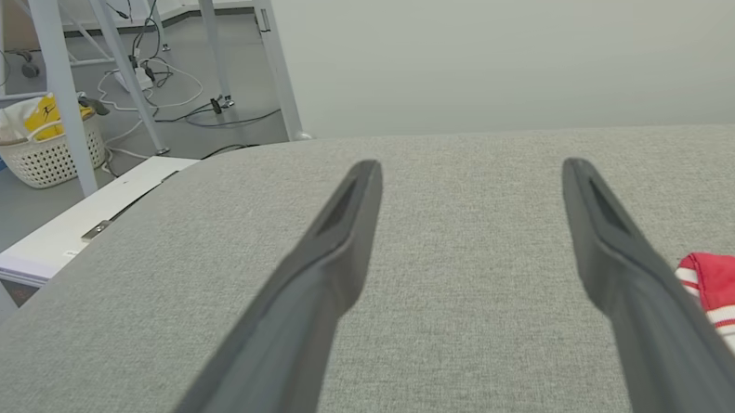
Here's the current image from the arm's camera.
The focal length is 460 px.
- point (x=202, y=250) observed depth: 390 mm.
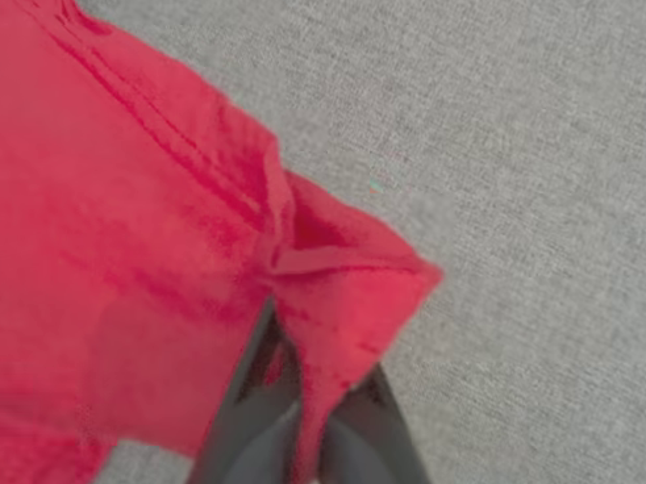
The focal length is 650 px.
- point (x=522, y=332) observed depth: 214 mm.
